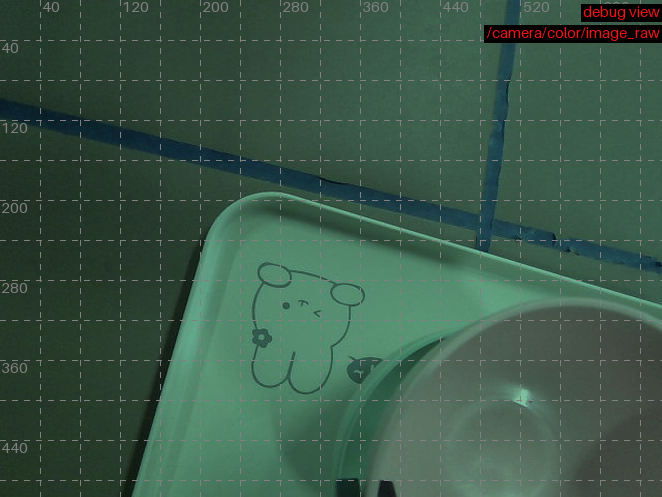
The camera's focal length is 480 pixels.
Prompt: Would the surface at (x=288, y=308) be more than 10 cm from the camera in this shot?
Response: yep

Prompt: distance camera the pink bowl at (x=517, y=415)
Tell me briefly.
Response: Close to 21.9 cm.

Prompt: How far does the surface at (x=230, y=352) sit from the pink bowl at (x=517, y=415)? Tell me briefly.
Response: It's about 14.1 cm.

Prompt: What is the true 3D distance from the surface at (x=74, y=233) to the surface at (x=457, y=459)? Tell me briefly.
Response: About 21.0 cm, straight-line.

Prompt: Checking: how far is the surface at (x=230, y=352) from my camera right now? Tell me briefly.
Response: Depth: 24.6 cm.

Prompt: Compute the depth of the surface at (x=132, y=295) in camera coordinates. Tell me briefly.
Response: The camera is 23.9 cm from the surface at (x=132, y=295).

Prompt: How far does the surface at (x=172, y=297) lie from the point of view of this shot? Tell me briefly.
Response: The surface at (x=172, y=297) sits about 24.3 cm away.

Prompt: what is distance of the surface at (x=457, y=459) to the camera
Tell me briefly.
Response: Estimated at 21.5 cm.

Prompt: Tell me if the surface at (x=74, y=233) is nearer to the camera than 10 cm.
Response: nope

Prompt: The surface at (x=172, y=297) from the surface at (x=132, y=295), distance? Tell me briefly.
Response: Approximately 1.9 cm.

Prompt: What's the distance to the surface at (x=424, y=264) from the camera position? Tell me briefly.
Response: The surface at (x=424, y=264) sits about 27.3 cm away.

